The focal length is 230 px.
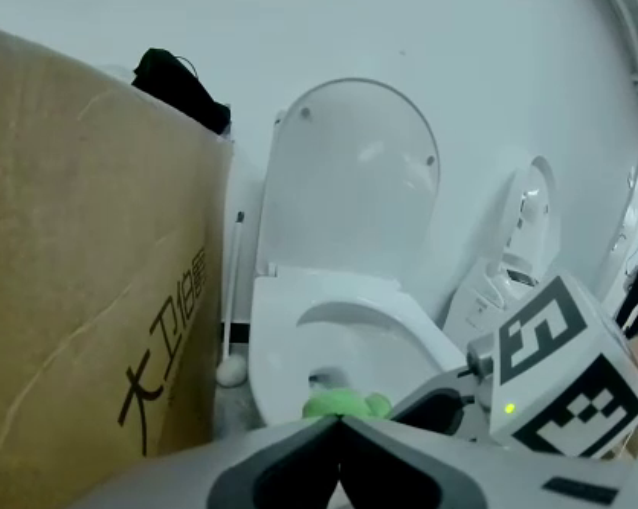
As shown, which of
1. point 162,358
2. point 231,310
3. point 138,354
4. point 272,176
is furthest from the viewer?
point 231,310

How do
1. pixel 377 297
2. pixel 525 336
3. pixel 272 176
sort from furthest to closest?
pixel 377 297 → pixel 272 176 → pixel 525 336

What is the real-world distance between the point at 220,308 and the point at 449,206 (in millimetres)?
838

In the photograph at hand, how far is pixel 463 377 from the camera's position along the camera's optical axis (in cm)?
14.3

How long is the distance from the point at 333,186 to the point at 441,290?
28.86 inches

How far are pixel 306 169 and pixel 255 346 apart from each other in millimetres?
308

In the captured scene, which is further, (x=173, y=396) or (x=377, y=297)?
(x=377, y=297)

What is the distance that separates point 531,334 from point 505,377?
2.6cm

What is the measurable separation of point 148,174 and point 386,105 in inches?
16.61

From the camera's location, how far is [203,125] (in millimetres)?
280

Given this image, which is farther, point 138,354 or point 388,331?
point 388,331

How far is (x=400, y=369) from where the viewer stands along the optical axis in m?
0.41

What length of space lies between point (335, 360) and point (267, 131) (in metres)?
0.60

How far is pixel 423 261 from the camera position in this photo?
82.5 centimetres

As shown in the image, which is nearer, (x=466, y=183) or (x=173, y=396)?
(x=173, y=396)

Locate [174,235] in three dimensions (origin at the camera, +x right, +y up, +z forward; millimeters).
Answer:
(-166, 27, 248)

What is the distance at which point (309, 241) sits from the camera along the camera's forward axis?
1.481 feet

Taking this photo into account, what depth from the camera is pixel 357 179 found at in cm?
43.8

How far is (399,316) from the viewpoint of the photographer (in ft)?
1.37

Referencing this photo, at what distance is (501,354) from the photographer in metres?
0.10

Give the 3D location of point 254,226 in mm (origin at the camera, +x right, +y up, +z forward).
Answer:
(-184, 83, 658)

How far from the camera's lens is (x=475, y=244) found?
2.785ft

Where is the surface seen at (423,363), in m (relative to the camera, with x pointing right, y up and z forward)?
(0.194, -0.196, 0.366)
